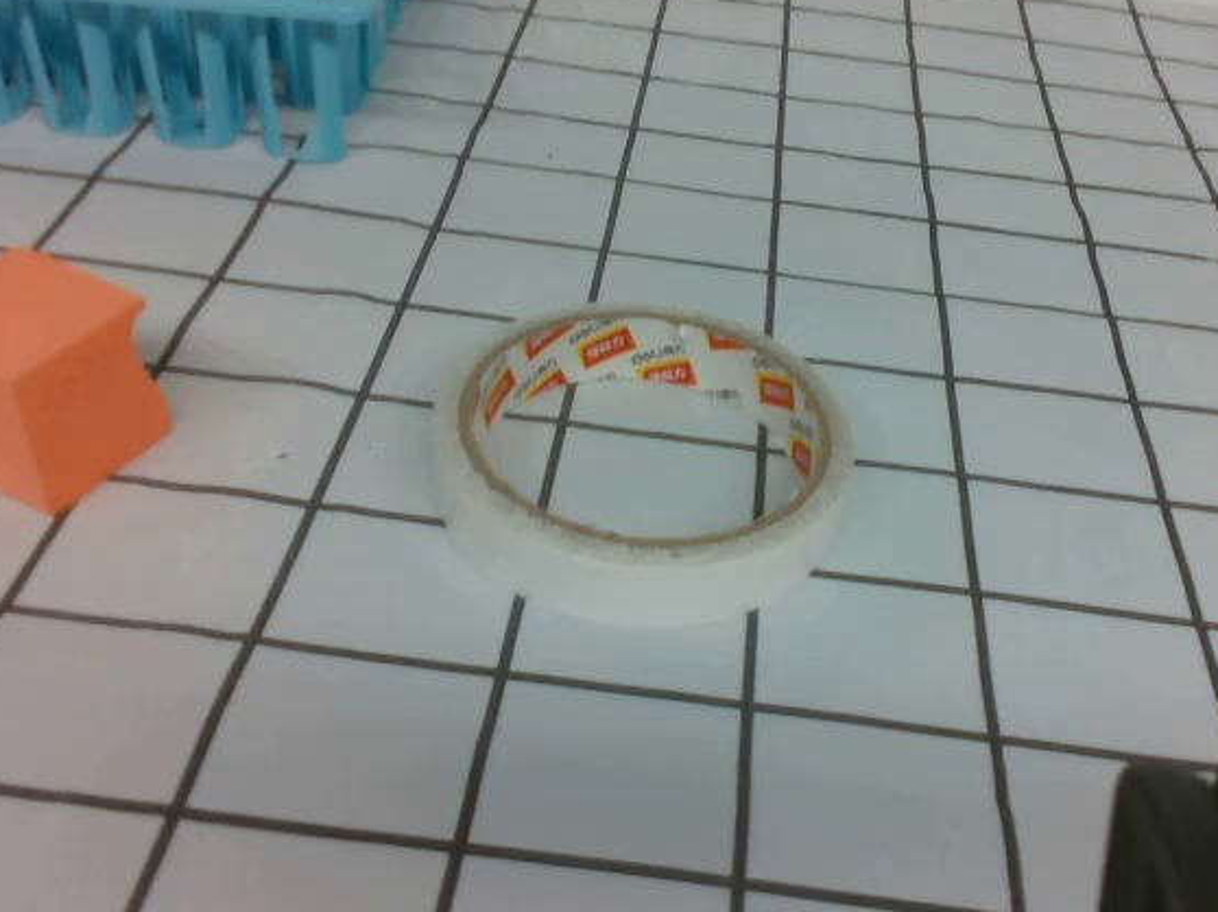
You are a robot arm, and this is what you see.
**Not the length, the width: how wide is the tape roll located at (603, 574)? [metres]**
approximately 0.096 metres

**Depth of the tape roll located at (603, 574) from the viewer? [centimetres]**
approximately 28.2 centimetres

